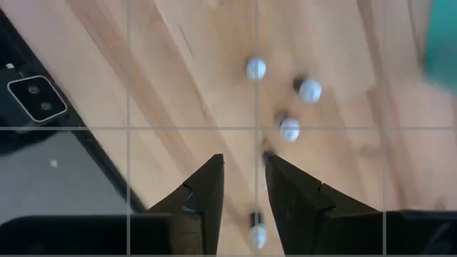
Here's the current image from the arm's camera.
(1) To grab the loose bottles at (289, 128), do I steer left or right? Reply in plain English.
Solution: Right.
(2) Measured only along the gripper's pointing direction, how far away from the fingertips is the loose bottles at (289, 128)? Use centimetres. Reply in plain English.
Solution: It's 12 cm.
